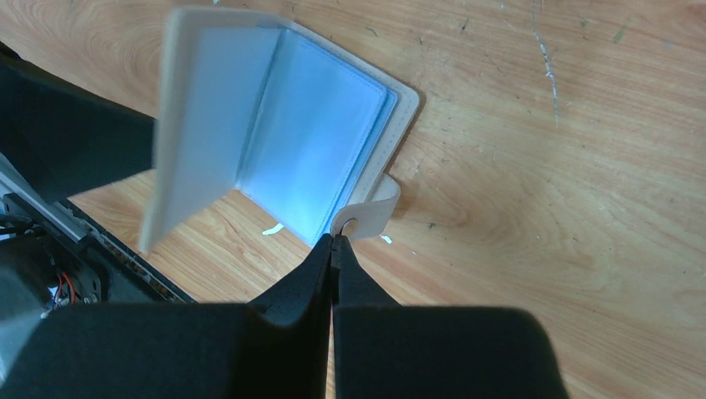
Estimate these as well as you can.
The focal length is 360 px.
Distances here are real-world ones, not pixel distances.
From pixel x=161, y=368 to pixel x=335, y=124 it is 15 centimetres.
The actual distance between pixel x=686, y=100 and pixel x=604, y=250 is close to 6 centimetres.
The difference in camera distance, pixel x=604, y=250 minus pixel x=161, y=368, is 11 centimetres.
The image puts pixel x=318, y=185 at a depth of 19 centimetres.
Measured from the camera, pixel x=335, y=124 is 18 centimetres away.
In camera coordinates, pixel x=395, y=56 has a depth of 16 centimetres.
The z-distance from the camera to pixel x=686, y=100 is 12 centimetres.
